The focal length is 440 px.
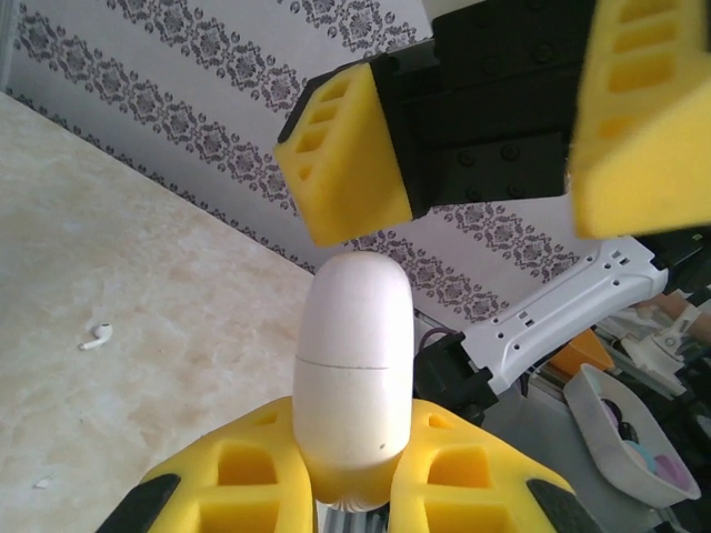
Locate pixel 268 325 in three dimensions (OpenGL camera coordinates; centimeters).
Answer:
(-10.1, -7.0, -55.3)

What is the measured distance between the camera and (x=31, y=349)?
1.208 feet

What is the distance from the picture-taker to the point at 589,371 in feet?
2.797

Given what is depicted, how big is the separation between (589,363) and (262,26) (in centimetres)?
86.2

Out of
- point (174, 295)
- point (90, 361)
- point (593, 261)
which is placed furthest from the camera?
point (174, 295)

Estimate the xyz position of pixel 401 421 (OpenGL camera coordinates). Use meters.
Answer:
(0.009, -0.024, -0.070)

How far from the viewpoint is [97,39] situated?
0.654 meters

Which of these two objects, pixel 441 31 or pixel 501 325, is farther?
pixel 501 325

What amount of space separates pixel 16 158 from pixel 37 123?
109 millimetres

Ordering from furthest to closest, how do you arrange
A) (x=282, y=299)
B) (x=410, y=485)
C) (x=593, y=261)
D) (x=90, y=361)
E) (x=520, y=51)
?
(x=282, y=299)
(x=593, y=261)
(x=90, y=361)
(x=520, y=51)
(x=410, y=485)

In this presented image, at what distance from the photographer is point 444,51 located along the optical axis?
0.147 metres

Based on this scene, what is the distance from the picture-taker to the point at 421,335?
734mm

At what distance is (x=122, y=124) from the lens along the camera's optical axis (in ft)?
2.327

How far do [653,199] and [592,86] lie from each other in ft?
0.087

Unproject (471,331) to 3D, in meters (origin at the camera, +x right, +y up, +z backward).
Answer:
(0.126, -0.062, -0.445)

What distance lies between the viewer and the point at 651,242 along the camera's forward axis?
1.348 ft

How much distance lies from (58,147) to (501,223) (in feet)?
2.186

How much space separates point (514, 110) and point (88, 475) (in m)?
0.366

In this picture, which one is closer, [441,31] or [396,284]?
[396,284]

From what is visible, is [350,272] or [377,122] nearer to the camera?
[350,272]

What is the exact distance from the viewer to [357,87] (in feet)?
0.452

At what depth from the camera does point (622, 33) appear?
93 millimetres

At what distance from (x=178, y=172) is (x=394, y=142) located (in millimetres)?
663
